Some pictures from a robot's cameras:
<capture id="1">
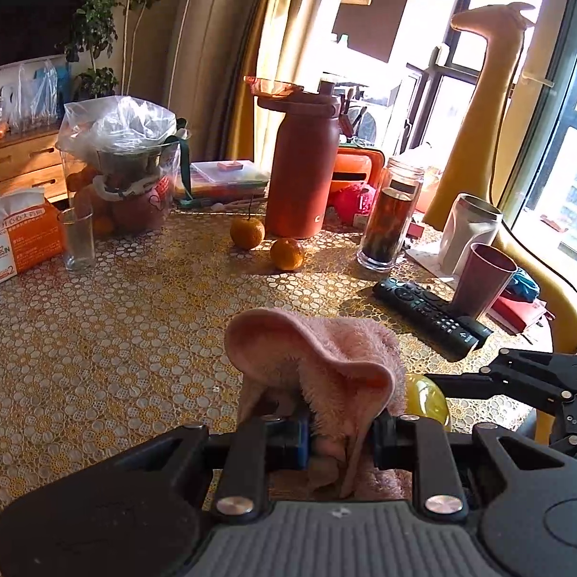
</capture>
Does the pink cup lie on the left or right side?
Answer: Right
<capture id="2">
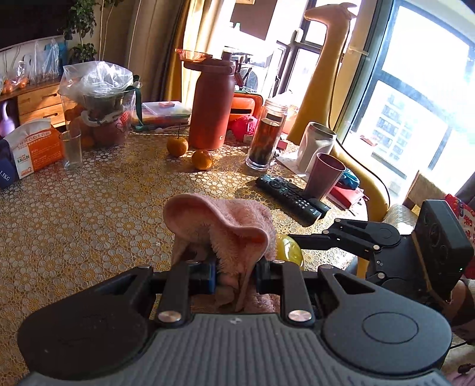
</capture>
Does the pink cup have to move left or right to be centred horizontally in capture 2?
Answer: Left
